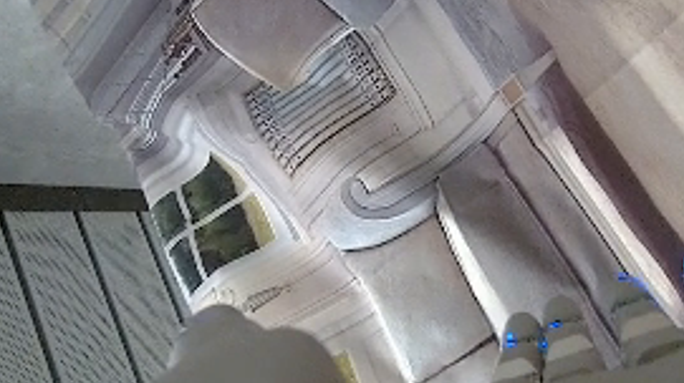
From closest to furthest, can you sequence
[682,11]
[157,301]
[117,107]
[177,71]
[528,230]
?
1. [682,11]
2. [528,230]
3. [177,71]
4. [117,107]
5. [157,301]

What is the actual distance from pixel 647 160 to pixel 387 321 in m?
0.376

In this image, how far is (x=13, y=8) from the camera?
4.110ft

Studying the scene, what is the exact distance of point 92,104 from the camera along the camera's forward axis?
1.071 metres

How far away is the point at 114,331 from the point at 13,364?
261 millimetres

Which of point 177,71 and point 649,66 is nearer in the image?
point 649,66

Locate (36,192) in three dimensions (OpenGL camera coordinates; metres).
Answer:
(-0.843, -0.012, -1.726)

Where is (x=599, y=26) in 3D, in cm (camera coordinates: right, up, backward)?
(26.7, 15.6, -55.5)

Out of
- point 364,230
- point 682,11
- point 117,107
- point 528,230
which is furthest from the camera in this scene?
point 117,107

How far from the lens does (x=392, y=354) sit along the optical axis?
2.423 feet

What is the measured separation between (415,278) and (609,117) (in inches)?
11.59

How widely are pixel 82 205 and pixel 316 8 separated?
129.2 cm

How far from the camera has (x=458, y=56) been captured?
2.217 ft

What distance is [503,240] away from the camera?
2.058ft

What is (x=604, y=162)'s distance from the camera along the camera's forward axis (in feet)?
1.807

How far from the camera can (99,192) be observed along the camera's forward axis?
187.3 centimetres

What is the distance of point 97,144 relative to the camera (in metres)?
1.717

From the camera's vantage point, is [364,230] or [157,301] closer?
[364,230]

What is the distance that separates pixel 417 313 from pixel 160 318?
1234 millimetres

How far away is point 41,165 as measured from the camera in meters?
1.683

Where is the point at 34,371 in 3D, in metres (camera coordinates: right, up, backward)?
(-0.718, -0.402, -1.427)

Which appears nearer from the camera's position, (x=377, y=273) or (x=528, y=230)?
(x=528, y=230)
